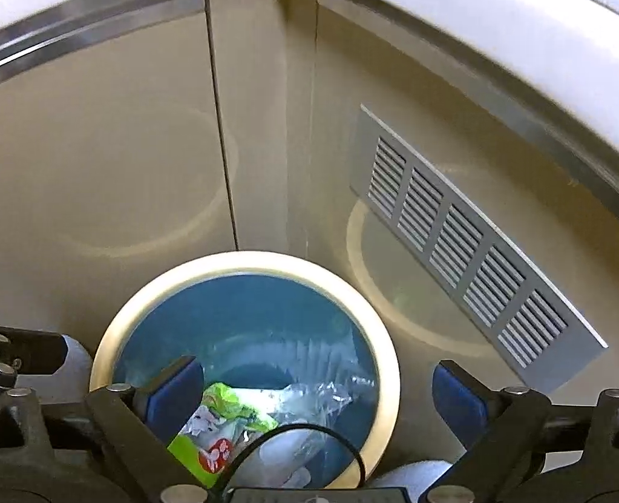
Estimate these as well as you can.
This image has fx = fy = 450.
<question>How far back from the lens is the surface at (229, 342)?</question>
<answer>22.5 inches</answer>
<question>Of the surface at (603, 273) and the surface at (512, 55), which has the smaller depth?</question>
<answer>the surface at (512, 55)</answer>
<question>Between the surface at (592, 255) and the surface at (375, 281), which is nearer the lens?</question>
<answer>the surface at (592, 255)</answer>
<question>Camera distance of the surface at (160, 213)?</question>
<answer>17.0 inches</answer>
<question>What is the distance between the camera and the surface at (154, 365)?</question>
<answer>19.2 inches</answer>
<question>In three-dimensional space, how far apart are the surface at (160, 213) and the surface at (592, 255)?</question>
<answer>14.7 inches</answer>
